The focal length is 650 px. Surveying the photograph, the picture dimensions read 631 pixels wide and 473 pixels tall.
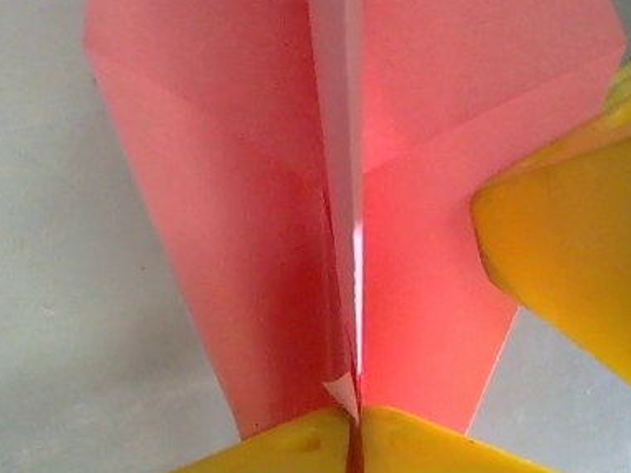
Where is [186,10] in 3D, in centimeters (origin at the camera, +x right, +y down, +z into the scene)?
(-1.9, -3.4, 9.7)

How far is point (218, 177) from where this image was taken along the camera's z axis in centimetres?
10.2

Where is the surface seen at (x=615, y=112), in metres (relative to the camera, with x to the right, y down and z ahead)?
(0.037, -0.015, 0.077)

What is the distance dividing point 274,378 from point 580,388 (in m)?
0.083

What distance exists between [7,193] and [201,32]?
0.041 meters

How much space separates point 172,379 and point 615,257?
0.084m

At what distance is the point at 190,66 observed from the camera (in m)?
0.098

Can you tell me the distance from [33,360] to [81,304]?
0.041ft

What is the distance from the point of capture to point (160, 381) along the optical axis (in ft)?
0.399

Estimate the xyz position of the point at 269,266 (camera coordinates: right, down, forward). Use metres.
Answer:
(-0.007, 0.005, 0.104)

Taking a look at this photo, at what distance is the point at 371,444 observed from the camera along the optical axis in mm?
79

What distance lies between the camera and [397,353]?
0.373 feet

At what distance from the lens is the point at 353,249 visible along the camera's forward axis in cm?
8.9

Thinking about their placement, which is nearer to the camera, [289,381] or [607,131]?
[607,131]

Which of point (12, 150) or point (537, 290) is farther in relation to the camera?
point (12, 150)

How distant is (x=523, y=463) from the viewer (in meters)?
0.072

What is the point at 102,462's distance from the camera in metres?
0.122

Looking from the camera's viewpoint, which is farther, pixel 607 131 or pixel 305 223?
pixel 305 223

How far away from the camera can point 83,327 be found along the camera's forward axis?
0.377ft

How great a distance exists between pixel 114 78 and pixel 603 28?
3.91 inches
